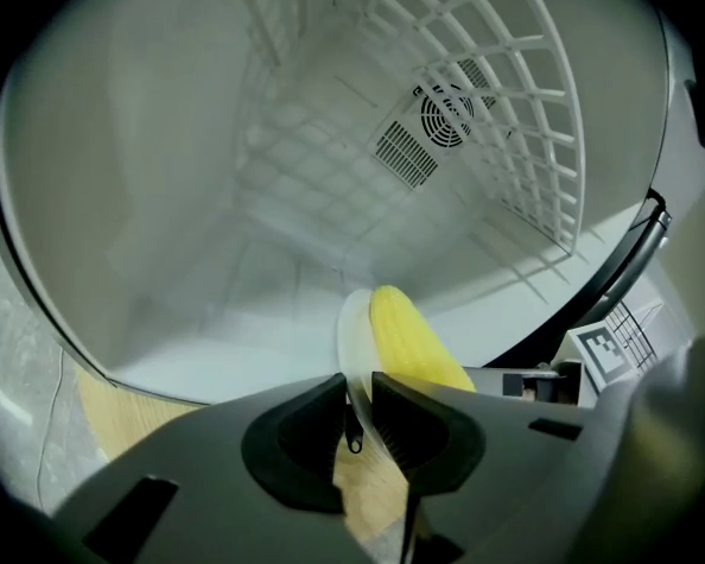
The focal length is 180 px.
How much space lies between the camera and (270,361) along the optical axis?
11.6 cm

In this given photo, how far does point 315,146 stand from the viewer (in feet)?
0.56

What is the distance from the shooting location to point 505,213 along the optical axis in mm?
230

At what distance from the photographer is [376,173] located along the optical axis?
20.8 cm

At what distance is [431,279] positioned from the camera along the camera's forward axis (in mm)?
318

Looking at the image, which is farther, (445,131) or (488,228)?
(488,228)

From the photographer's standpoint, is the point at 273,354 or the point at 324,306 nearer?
the point at 273,354

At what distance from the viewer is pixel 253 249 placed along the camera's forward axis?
0.572 feet

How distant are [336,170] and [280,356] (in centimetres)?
20.6

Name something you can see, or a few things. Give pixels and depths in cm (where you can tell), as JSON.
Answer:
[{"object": "round fan vent", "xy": [429, 127], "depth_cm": 16.7}, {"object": "corn", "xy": [410, 348]}, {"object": "plate", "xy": [351, 330]}, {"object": "white wire shelf", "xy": [512, 114]}]

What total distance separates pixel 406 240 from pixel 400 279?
0.261ft

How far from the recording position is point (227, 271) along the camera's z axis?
0.14 m

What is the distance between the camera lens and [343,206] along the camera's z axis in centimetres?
22.7

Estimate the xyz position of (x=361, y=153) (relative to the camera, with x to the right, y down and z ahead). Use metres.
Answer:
(0.010, -0.153, 0.188)

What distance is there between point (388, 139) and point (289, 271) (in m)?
0.19

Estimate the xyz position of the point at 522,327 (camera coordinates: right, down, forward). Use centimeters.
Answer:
(22.6, 5.9, 17.8)

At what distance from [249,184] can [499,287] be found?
35.6cm

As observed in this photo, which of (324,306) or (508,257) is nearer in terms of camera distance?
(324,306)
